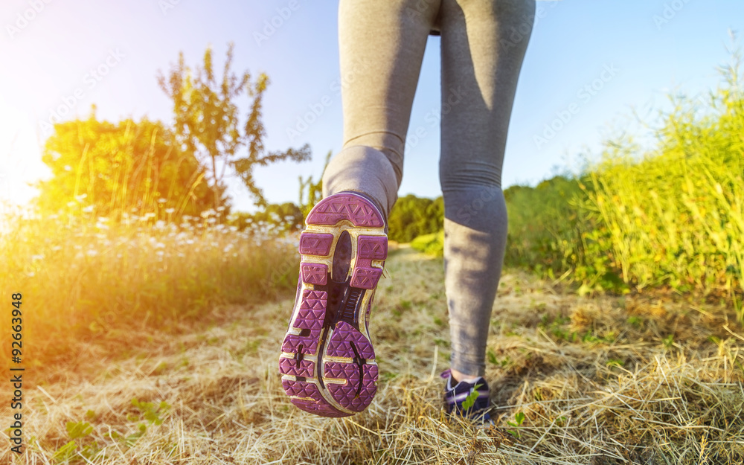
What is the length of the purple and white sneaker located at (335,308) at its widest or tallest, whichever is longer, in centimeters?
25.5 centimeters
will need to grip the purple and white sneaker located at (335,308), how wide is it
Give it in centimeters.
8.4 centimeters
Along the viewing direction, how far away is the purple and white sneaker located at (335,308), in centimeters?
52.8 centimeters
